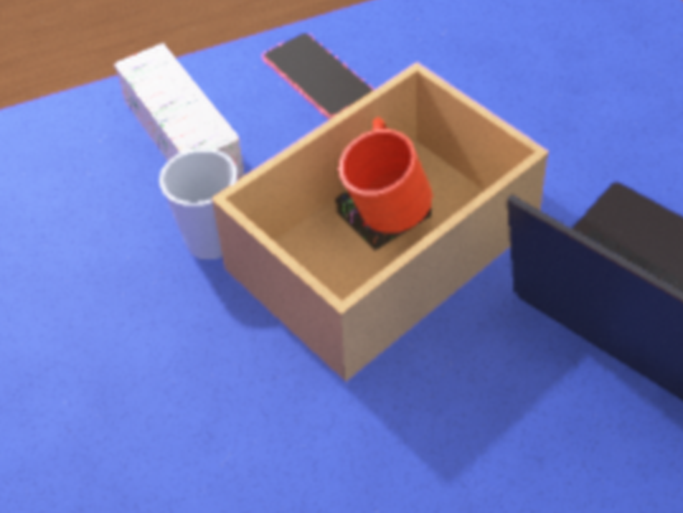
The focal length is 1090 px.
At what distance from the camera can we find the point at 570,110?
1358mm

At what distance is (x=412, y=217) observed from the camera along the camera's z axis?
3.891 ft

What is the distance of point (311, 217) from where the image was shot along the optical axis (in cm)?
126.3

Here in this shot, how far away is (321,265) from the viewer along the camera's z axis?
1.220m

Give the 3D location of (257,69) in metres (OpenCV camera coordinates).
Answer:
(-0.111, -0.247, 1.428)

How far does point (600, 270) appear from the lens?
1.000m

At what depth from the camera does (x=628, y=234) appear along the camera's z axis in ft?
3.992

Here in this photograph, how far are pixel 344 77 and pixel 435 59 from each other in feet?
0.420

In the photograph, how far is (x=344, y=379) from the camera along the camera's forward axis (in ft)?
3.711

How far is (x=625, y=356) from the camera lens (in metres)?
1.110

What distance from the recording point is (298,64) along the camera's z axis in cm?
141.9

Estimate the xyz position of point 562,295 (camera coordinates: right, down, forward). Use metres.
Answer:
(0.223, 0.039, 1.101)

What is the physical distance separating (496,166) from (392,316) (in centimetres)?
23.3

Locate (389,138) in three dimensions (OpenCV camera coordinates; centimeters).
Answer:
(5.3, -12.9, 118.4)
